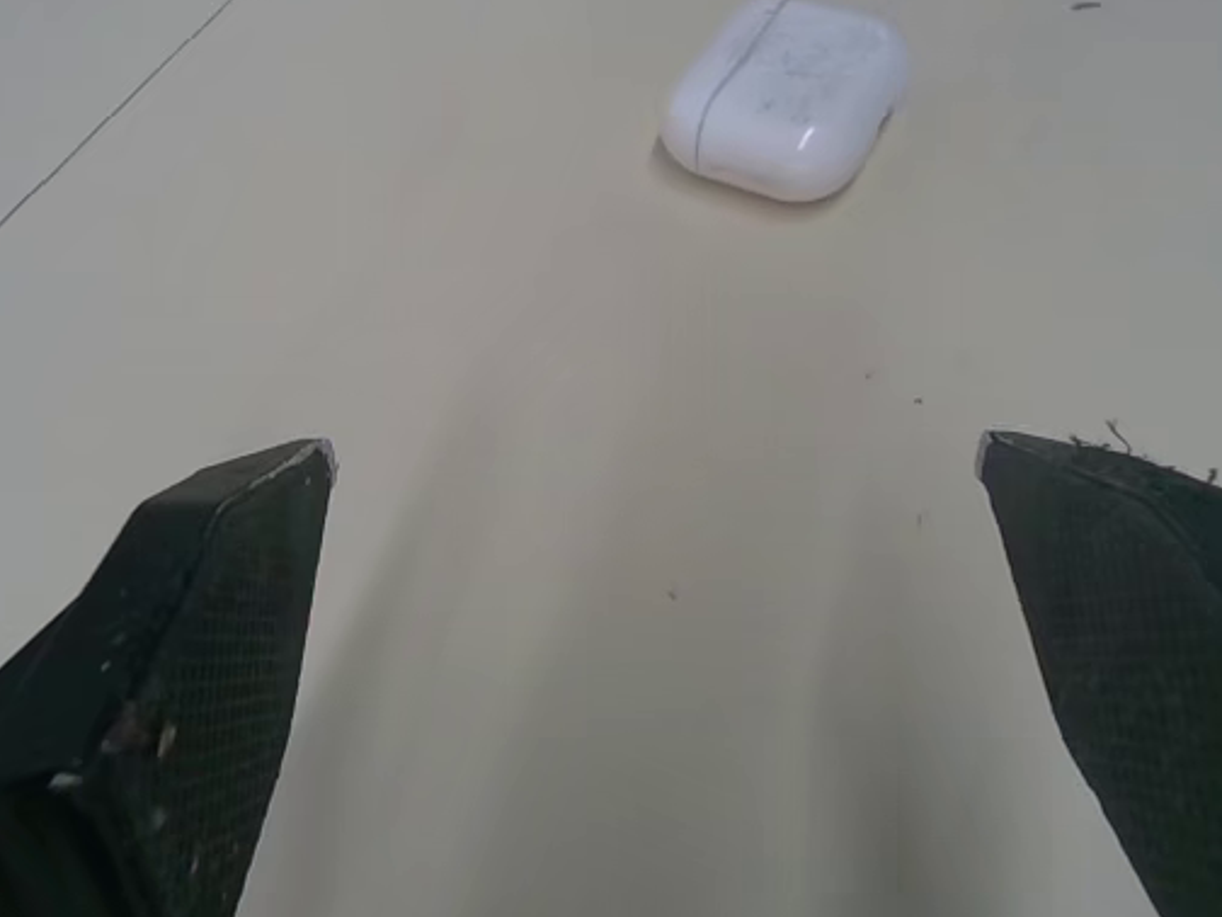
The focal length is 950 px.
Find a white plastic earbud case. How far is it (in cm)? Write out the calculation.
Position in the image: (777, 115)
Endpoints: (695, 66), (881, 128)
Size in pixels = √((881 - 695)² + (128 - 66)²) = 196 px
Actual size ≈ 4.3 cm
Distance = focal length × actual size / size in pixels = 950 × 4.3 / 196 = 20.8 cm
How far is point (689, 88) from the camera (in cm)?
20.8
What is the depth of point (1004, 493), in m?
0.096
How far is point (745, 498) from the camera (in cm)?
16.5
